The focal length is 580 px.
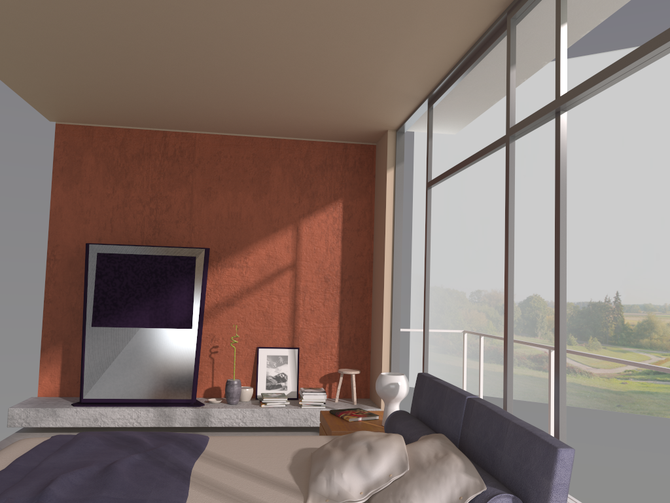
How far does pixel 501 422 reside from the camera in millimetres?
2380

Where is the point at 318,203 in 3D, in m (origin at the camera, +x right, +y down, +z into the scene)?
(-0.18, -0.54, 6.53)

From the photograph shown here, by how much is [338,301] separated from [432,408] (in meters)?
3.35

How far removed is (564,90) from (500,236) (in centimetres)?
2016

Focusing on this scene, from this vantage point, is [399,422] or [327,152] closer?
[399,422]

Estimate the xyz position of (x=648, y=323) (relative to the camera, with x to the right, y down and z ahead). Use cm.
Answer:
(1057, 241, 1955)

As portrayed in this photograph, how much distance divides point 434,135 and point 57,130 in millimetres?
19622

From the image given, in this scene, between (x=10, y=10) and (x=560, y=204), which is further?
(x=10, y=10)

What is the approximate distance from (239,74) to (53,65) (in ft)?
4.79

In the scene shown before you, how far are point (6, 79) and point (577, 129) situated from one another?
66.4 ft

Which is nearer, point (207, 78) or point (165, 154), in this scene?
point (207, 78)

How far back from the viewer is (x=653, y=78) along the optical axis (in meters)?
20.0

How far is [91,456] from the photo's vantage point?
2834mm

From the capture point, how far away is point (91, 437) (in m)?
3.12

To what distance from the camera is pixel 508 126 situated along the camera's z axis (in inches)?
134

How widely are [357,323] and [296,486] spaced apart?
395 centimetres

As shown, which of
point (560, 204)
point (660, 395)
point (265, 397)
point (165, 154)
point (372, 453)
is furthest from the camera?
point (660, 395)

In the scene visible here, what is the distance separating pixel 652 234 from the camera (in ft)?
64.6

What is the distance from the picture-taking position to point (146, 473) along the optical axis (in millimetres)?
2620

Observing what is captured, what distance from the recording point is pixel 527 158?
2208 centimetres

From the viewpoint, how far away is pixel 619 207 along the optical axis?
20.3 m

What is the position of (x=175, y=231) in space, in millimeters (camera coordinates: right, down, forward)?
(-1734, -216, 6289)

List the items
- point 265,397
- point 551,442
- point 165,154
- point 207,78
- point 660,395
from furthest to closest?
point 660,395 → point 165,154 → point 265,397 → point 207,78 → point 551,442
